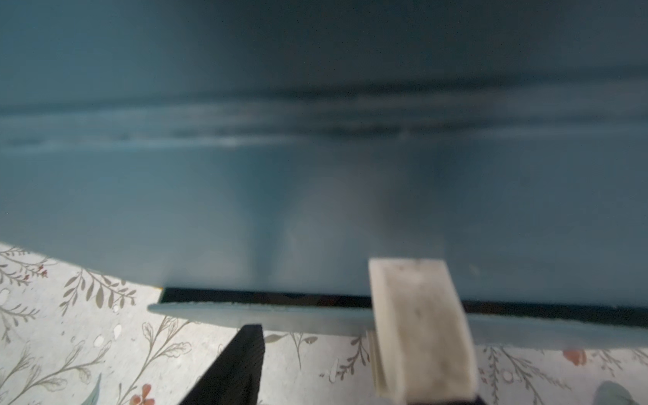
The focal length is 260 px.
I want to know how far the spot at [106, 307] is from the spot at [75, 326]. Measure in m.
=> Close to 0.020 metres.
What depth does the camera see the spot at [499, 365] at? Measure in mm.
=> The depth is 138 millimetres.
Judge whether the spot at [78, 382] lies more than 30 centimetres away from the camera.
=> nope
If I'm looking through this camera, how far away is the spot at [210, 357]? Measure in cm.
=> The spot at [210, 357] sits about 16.0 centimetres away.
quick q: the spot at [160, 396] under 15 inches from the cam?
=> yep
